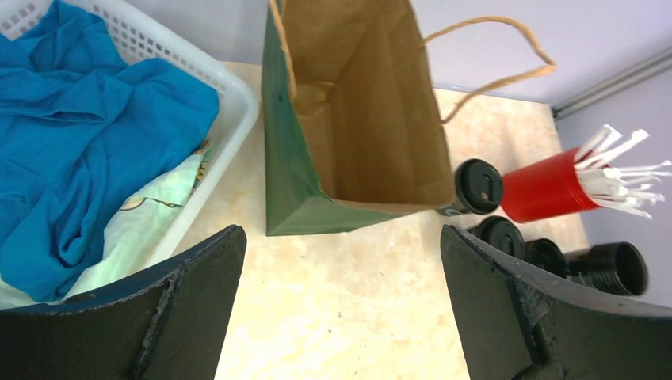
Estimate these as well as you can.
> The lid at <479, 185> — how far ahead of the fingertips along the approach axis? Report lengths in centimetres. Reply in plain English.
Only counting the approach direction, the lid at <479, 185> is forward of the fingertip plane by 25.7 cm.
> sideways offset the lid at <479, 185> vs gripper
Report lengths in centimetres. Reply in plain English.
The side offset from the fingertips to the lid at <479, 185> works out to 20.8 cm right.
